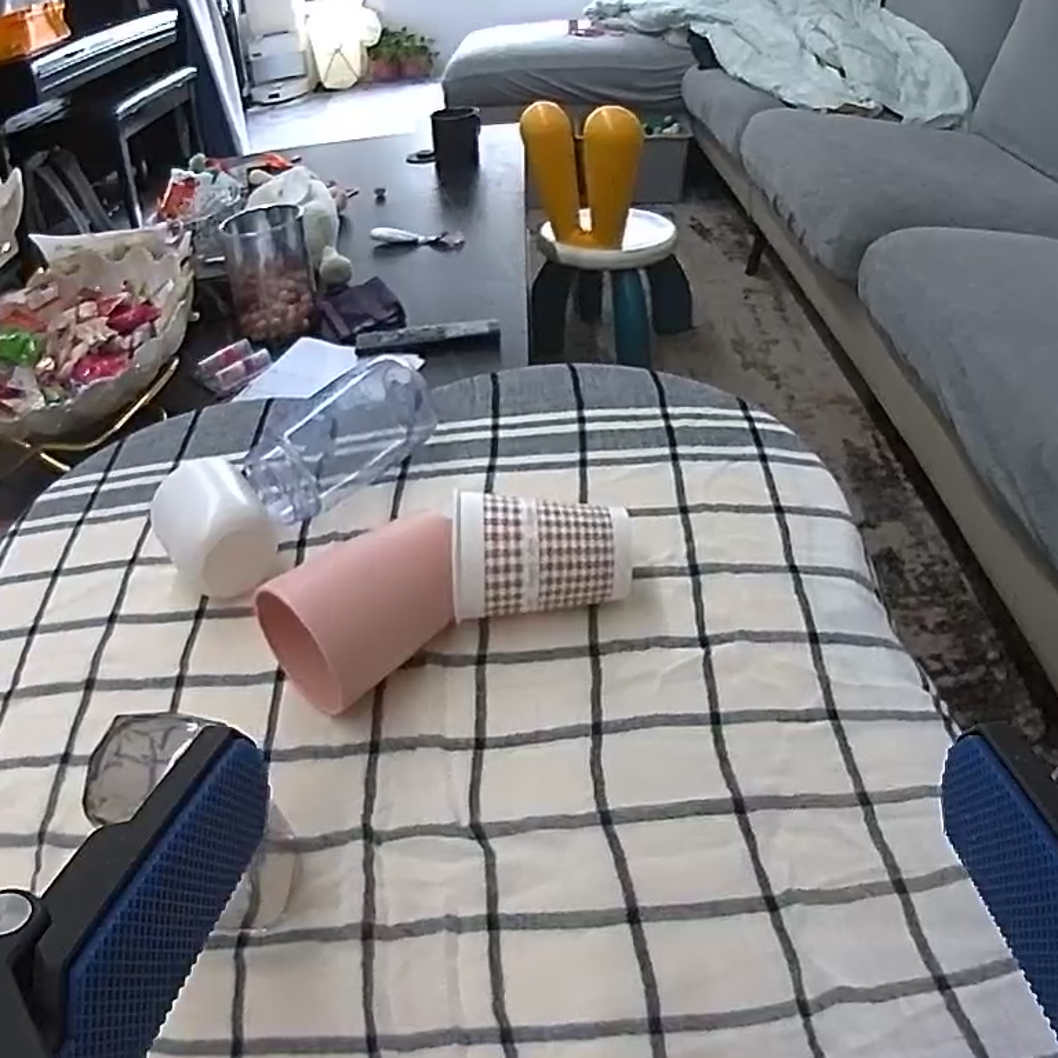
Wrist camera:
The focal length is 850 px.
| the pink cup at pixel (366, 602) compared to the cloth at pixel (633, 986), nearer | The cloth. |
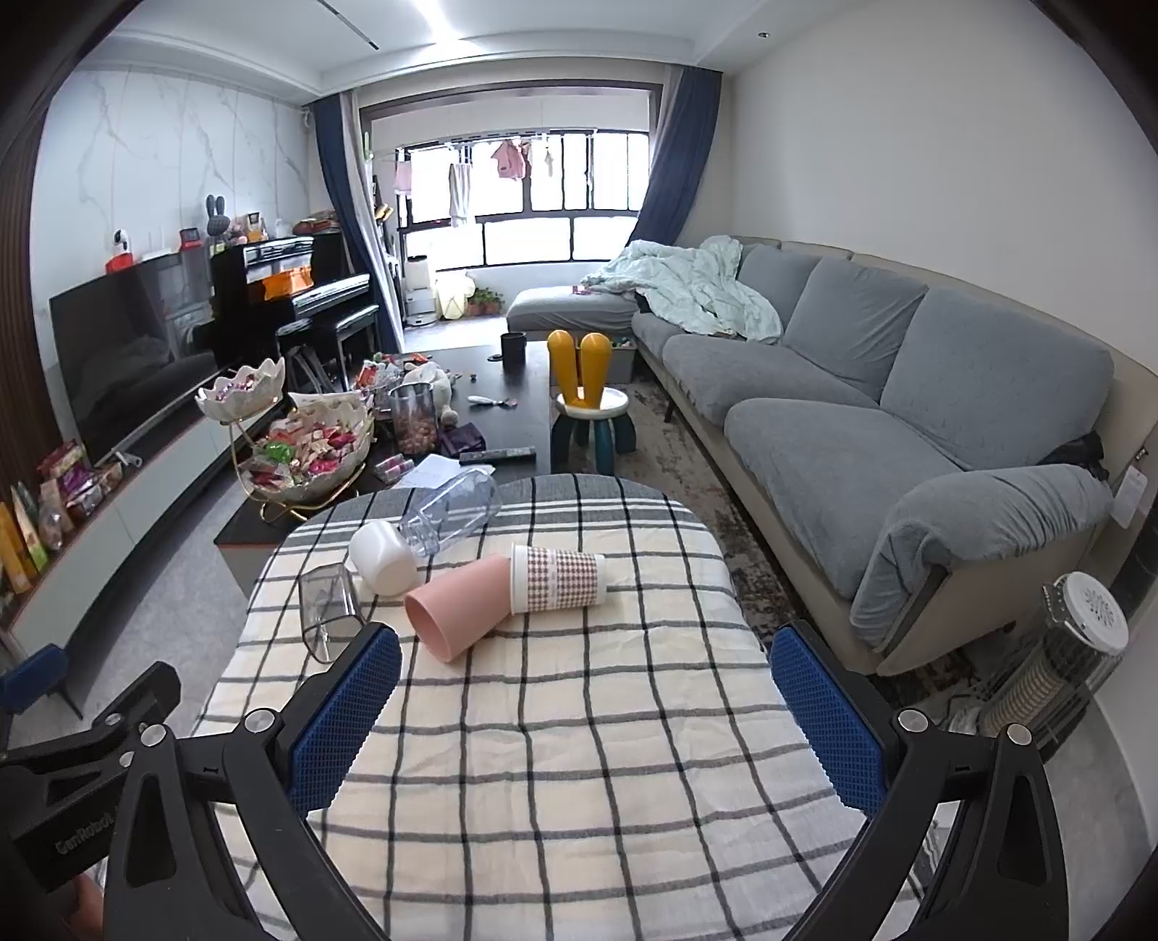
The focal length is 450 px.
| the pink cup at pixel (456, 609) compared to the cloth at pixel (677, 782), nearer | The cloth. |
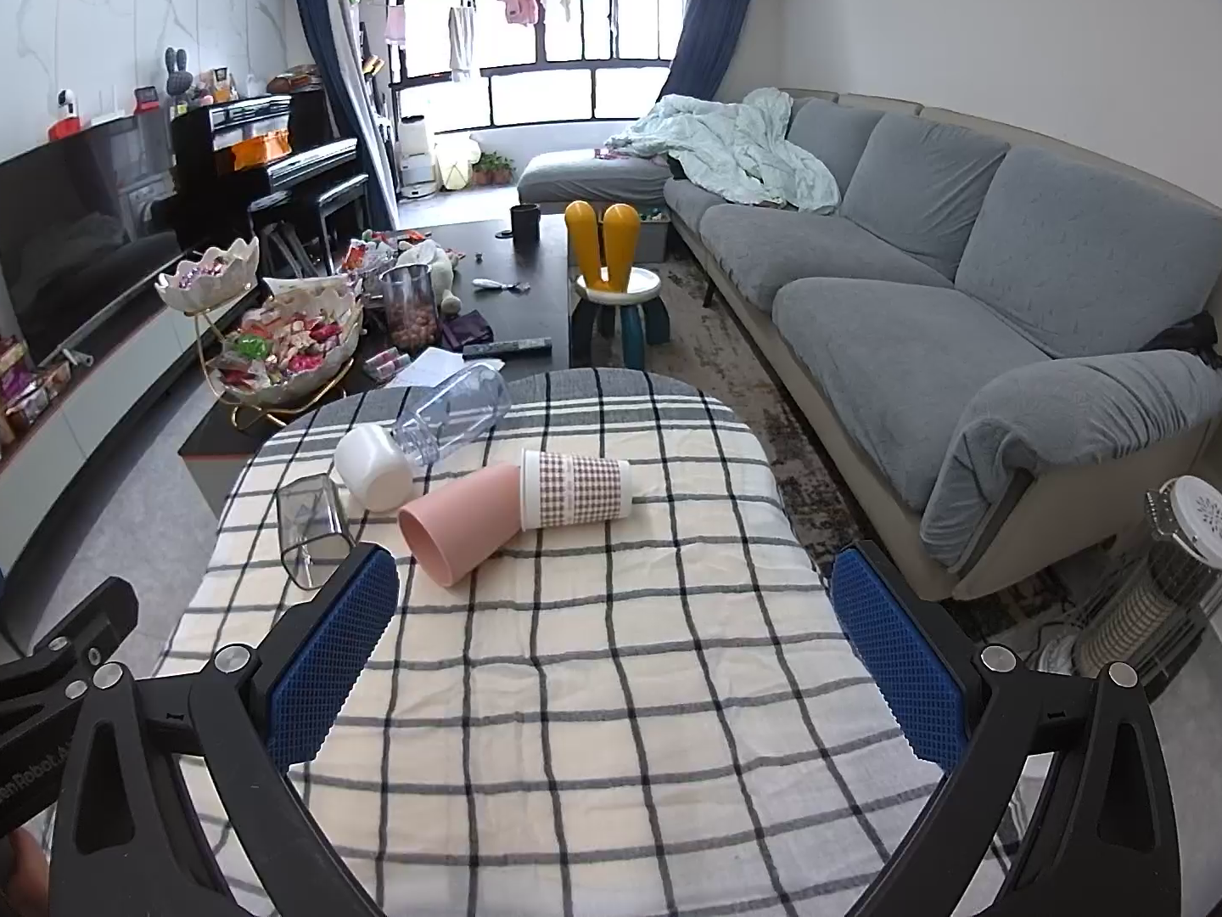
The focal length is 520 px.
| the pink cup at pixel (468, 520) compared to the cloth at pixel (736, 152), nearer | The pink cup. |
